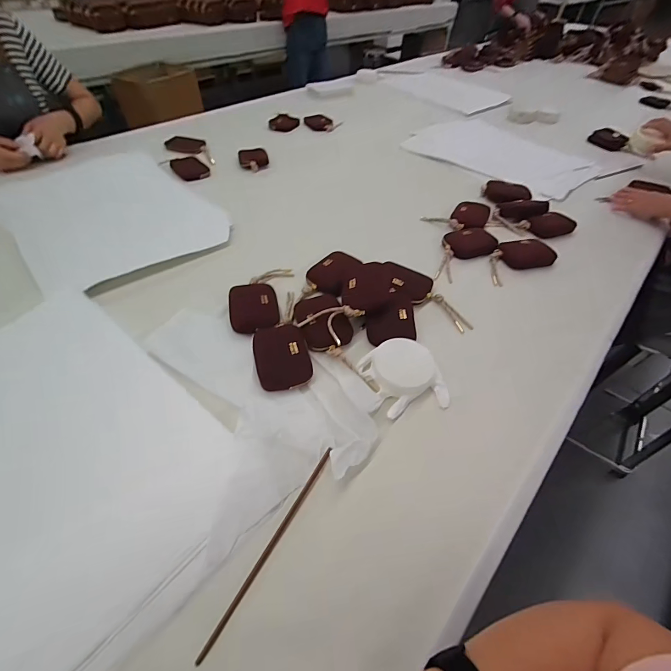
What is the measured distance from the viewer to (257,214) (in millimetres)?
803

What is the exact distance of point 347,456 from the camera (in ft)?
1.38

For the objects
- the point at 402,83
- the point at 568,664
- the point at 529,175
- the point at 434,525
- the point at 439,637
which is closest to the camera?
the point at 568,664

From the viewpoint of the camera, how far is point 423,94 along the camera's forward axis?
160.1 centimetres

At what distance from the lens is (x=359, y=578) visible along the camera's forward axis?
361 mm

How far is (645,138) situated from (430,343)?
1106 millimetres

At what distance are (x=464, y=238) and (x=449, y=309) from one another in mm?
223

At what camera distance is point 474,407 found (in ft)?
1.67

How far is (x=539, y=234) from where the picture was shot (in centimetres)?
85.5

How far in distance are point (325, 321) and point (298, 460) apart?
0.23 metres

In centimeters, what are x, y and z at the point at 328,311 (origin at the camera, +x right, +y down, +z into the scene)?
(-1.3, -3.8, 56.9)

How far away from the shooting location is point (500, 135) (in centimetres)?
136.6

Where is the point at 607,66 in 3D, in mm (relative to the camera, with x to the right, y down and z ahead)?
(1528, -1497, 1997)

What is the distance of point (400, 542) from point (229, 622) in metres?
0.20

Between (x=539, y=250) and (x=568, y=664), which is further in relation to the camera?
(x=539, y=250)

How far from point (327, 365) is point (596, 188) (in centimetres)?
128.9

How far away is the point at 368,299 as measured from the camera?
60.0cm

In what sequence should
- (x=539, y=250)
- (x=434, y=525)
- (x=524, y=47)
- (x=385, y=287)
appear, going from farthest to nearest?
1. (x=524, y=47)
2. (x=539, y=250)
3. (x=385, y=287)
4. (x=434, y=525)

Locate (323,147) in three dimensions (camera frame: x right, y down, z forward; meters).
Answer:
(-0.043, -0.626, 1.180)

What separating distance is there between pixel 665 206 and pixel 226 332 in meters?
1.13

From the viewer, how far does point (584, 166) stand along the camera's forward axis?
1.13 m

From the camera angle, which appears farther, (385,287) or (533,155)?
(533,155)

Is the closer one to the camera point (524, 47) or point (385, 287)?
point (385, 287)
